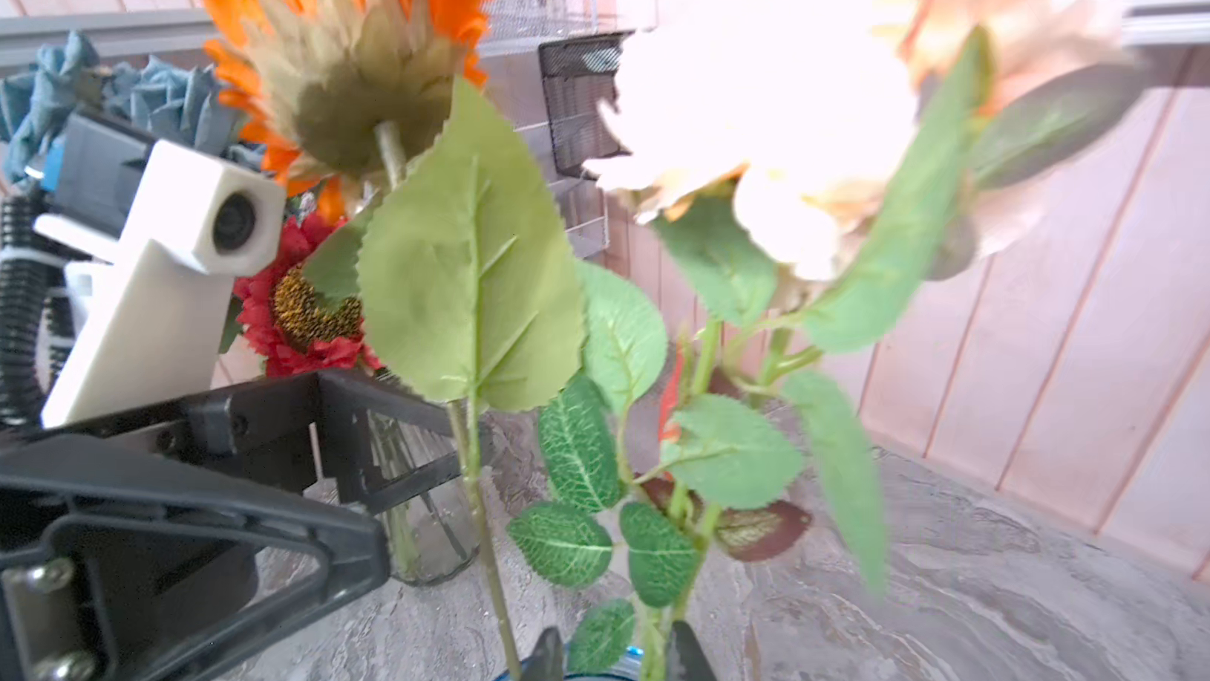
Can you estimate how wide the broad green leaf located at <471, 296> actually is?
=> approximately 5.2cm
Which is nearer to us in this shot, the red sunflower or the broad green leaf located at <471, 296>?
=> the broad green leaf
